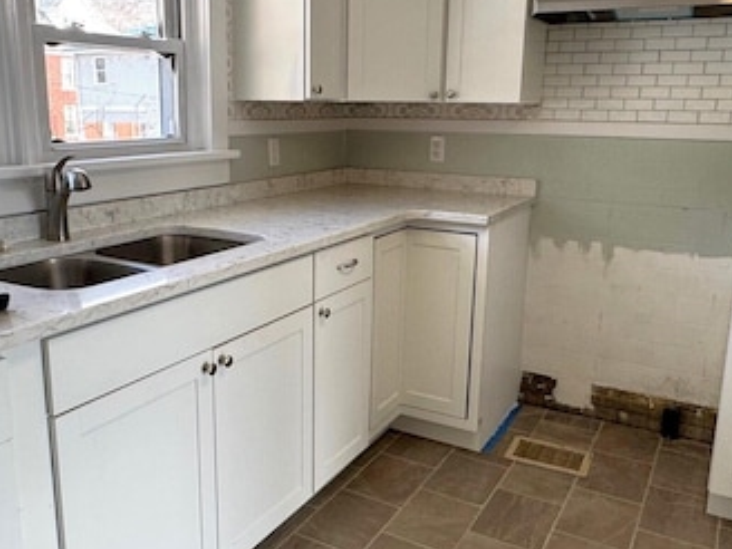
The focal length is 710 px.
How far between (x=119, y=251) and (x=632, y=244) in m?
2.07

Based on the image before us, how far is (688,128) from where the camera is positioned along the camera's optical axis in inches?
112

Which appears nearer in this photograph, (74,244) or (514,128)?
(74,244)

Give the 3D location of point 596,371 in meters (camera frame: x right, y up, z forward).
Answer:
(1.01, -0.43, 3.19)

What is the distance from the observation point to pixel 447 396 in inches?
112

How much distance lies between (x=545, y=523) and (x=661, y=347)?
3.43 feet

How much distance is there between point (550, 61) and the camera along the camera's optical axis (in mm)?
3044

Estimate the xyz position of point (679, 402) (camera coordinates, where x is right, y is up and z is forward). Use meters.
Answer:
(1.31, -0.54, 3.06)

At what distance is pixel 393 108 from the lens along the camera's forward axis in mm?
3371

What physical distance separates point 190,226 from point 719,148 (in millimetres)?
2032

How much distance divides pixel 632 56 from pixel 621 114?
0.23 meters

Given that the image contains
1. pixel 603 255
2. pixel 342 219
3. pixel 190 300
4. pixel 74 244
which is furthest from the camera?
pixel 603 255

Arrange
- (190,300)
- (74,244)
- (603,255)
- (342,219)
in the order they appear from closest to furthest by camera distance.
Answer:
(190,300), (74,244), (342,219), (603,255)

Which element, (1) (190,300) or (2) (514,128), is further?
(2) (514,128)

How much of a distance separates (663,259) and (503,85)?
98cm

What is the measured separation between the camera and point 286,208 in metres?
2.71

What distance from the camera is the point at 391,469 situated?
8.97 feet

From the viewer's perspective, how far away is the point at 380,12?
281cm

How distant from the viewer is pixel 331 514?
242 centimetres

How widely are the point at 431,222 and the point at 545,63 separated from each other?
92 centimetres

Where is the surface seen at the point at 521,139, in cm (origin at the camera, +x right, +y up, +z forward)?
(68, 59, 315)

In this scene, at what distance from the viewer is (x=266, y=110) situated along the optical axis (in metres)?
2.95

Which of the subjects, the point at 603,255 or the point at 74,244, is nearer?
the point at 74,244
